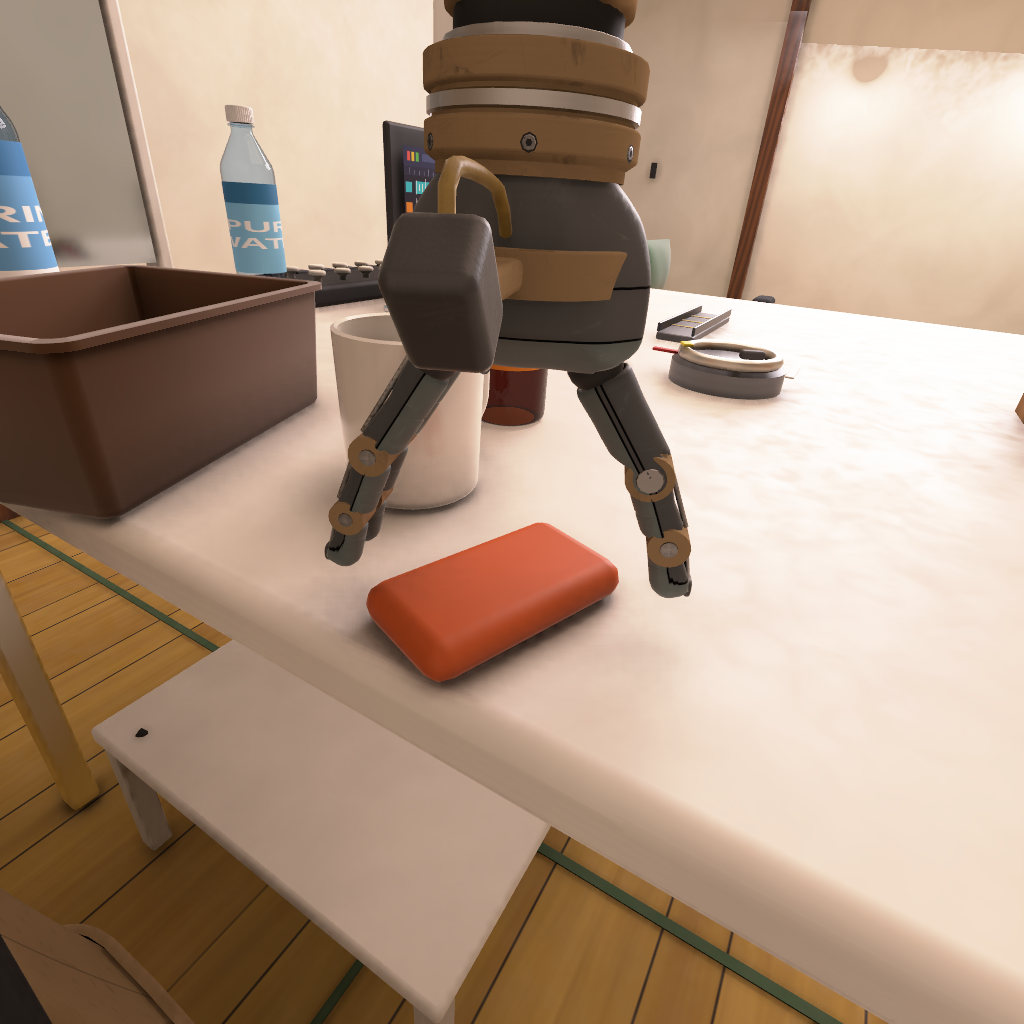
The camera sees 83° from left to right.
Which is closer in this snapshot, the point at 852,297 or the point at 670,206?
the point at 852,297

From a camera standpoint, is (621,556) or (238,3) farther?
(238,3)

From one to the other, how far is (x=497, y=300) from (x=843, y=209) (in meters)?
3.764

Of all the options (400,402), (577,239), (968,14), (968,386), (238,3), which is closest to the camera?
(577,239)

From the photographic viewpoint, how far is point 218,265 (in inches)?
80.47

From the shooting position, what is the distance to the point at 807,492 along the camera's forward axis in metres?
0.362

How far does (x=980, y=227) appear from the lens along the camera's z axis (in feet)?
9.190

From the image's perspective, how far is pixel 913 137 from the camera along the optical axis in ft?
9.182

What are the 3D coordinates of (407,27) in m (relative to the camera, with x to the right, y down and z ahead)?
(-0.448, -2.076, 2.452)

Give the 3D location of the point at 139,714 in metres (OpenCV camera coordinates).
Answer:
(-0.495, 0.269, 0.760)

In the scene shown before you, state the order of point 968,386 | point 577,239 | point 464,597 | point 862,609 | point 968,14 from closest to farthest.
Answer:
point 577,239
point 464,597
point 862,609
point 968,386
point 968,14

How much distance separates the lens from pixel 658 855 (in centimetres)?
16.6

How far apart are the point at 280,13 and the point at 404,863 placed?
2.596 metres

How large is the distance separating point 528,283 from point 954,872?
19.4 centimetres

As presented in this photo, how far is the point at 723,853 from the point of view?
0.158m

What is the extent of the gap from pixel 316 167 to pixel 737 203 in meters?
2.301

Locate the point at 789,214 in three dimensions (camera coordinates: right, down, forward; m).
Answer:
(1.539, -1.650, 3.172)

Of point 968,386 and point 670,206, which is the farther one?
point 670,206

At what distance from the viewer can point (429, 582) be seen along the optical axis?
22.5 centimetres

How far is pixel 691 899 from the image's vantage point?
0.166 m

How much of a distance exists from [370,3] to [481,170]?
2953 mm

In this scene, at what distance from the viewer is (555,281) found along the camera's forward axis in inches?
5.83

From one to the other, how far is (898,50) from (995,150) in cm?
65.7
